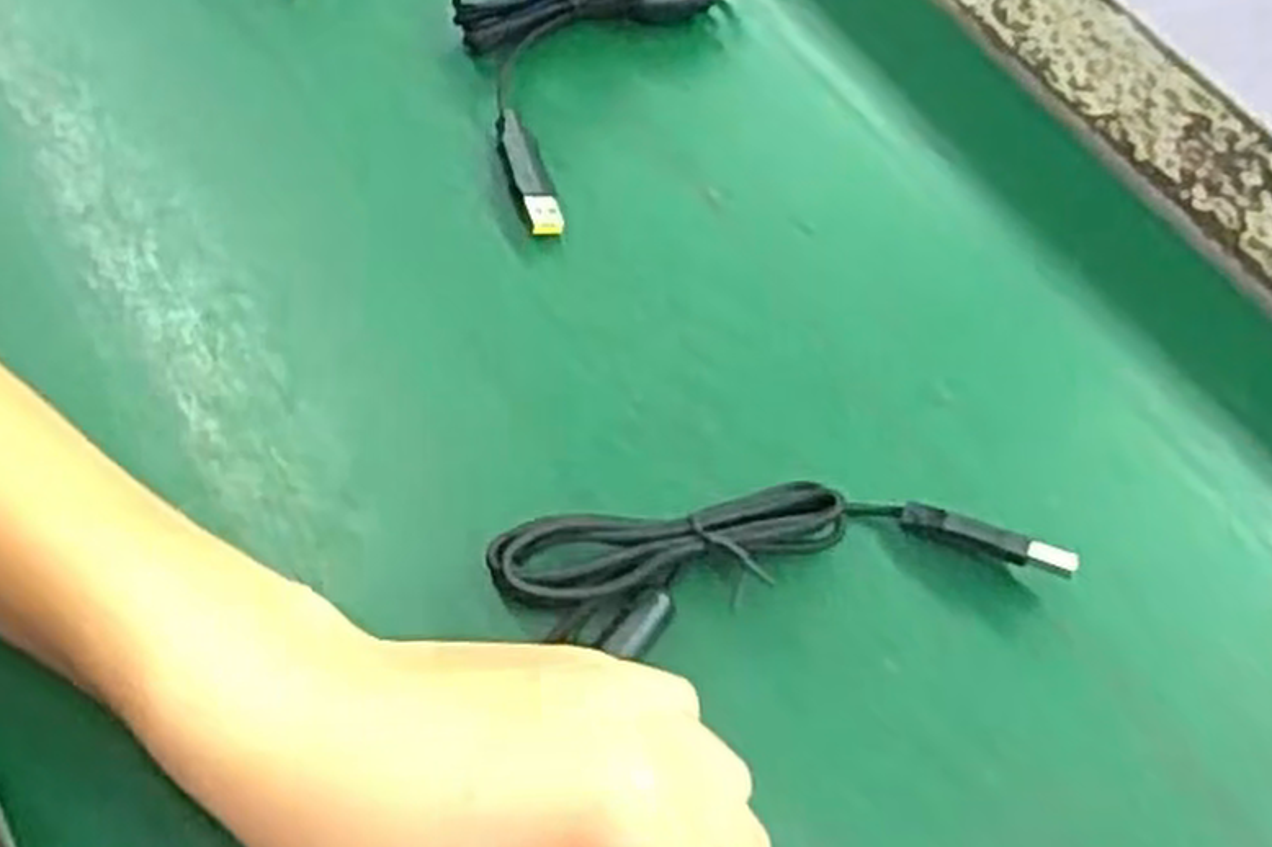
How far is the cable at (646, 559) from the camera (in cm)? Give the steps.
Endpoints: (504, 600), (1007, 529)
Physical size ≈ 14.4 cm
Size in the image = √((1007 − 504)² + (600 − 529)²) = 508 px
Focal length ≈ 1290 px
Depth = focal length × physical size ÷ size in the image = 1290 × 14.4 ÷ 508 = 36.6 cm
